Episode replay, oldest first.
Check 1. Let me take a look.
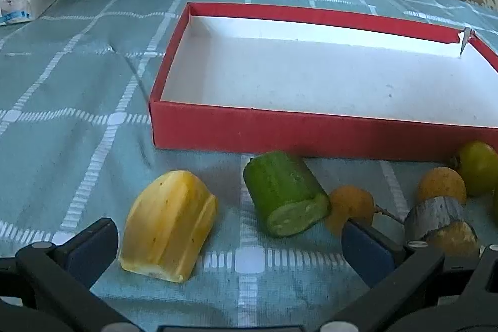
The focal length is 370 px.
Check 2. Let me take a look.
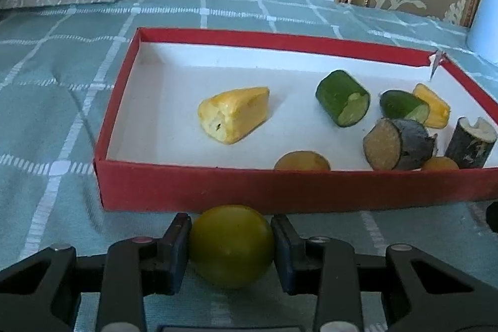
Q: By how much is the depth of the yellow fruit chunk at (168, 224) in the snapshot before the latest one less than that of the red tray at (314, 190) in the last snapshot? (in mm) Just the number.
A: 36
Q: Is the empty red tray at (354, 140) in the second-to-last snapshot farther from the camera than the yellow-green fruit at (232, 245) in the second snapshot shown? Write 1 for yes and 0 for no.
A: 1
